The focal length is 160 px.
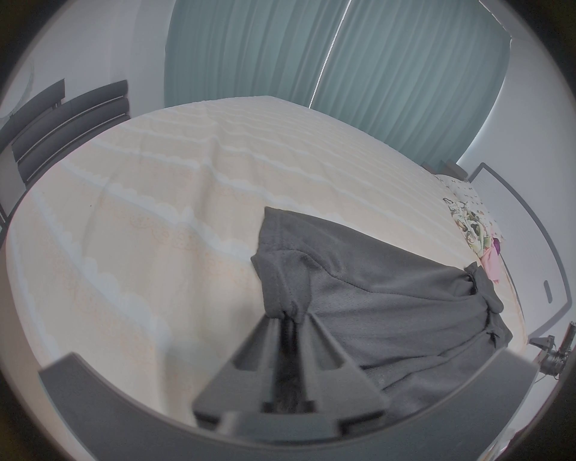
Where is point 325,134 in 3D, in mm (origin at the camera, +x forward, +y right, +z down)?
(442, 121, -305)

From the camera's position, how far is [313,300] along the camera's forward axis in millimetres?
102

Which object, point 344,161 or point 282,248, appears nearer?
point 282,248

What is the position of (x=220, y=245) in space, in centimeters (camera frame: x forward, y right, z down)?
(11.6, -5.3, 1.2)

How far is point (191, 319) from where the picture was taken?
3.05 inches

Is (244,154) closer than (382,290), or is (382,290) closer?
(382,290)

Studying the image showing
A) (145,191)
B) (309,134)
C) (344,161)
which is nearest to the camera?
(145,191)

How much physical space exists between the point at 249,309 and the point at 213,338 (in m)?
0.029

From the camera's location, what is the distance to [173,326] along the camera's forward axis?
2.77 inches

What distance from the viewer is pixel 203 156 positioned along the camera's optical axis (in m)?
0.183

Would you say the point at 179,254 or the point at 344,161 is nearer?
the point at 179,254

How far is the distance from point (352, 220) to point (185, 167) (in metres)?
0.217

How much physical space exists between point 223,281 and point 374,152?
2.185 ft

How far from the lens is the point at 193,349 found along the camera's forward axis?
67mm

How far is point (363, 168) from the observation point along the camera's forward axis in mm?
334

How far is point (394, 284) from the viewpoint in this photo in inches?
5.17

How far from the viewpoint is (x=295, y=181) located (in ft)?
0.668

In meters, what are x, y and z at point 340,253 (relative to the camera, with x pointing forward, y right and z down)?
(0.134, 0.048, 0.020)

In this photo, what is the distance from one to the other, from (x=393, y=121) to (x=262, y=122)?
4.856 feet

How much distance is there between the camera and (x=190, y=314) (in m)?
0.079

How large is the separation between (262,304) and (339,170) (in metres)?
0.266

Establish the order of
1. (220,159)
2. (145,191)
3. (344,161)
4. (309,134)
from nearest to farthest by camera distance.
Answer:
1. (145,191)
2. (220,159)
3. (344,161)
4. (309,134)

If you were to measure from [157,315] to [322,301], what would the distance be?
0.109m
